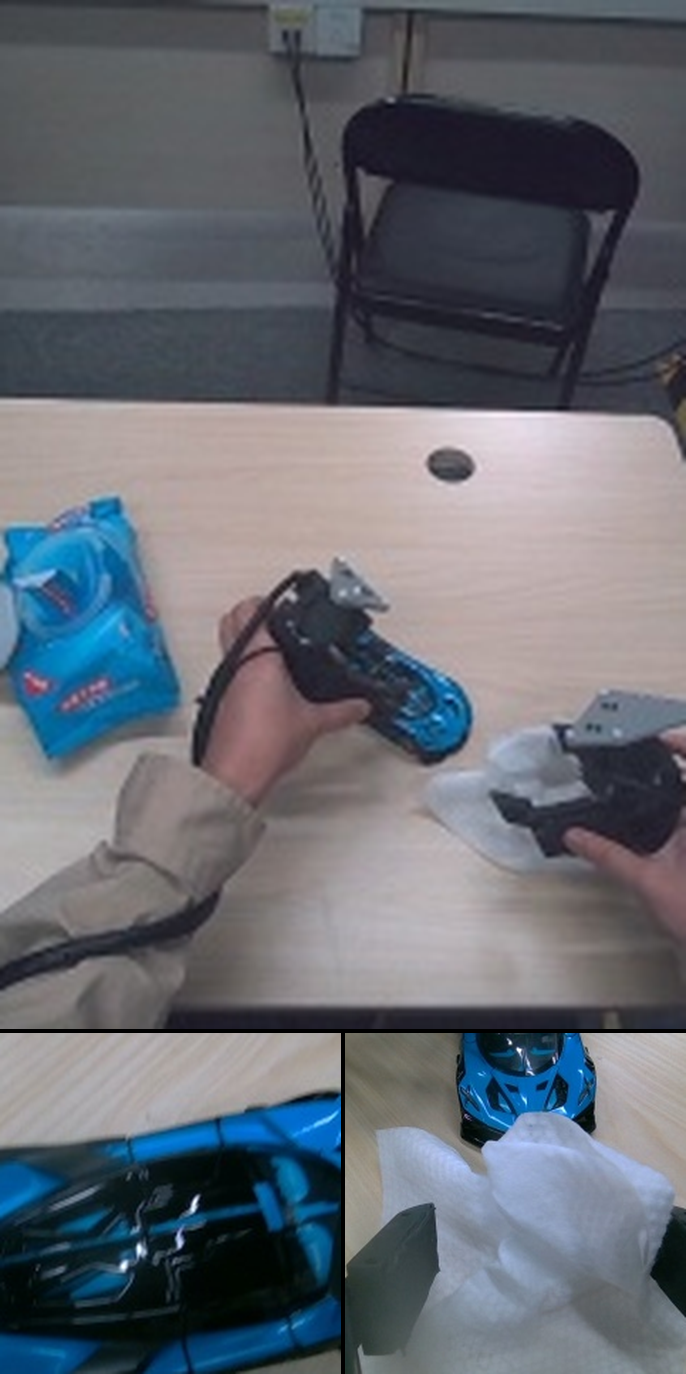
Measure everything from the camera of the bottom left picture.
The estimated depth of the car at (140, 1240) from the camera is 0.108 meters.
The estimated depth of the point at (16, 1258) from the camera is 0.095 meters.
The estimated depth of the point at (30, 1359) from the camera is 0.100 meters.
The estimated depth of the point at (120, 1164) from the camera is 0.119 meters.
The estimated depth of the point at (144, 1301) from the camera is 0.106 meters.
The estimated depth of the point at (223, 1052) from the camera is 0.174 meters.
